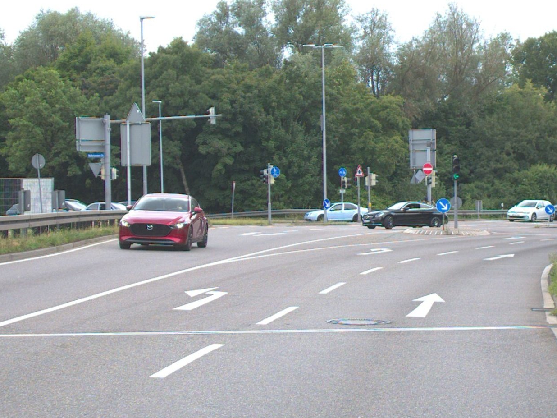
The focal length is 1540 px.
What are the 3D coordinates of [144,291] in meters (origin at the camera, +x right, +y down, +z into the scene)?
(-2.02, 1.23, 23.41)

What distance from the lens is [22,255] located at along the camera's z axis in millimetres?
31333

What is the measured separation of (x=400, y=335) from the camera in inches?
671

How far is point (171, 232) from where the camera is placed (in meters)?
39.2

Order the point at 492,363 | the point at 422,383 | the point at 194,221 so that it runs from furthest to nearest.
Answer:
the point at 194,221, the point at 492,363, the point at 422,383

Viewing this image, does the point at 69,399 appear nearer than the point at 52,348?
Yes

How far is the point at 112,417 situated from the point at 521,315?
1089cm

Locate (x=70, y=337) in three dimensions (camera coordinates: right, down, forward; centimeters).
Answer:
(-212, 130, 1576)

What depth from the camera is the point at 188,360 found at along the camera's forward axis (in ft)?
46.1

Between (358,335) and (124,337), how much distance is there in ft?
8.67

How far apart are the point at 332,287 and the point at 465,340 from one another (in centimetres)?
858

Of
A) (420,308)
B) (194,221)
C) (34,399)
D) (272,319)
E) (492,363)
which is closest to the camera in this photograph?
(34,399)

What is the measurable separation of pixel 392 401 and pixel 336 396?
1.57 feet

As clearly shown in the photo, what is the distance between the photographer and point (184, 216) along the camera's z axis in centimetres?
3939

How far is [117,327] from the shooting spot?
1725 cm

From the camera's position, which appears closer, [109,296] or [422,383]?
[422,383]

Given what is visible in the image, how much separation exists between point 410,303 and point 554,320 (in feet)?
9.94

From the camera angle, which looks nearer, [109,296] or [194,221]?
[109,296]

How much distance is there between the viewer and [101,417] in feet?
33.7

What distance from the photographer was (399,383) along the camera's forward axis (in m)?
12.5

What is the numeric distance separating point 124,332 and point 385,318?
3.91 metres

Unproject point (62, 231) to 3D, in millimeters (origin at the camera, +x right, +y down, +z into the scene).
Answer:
(-5504, 575, 39517)

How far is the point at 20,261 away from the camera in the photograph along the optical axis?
3004 cm
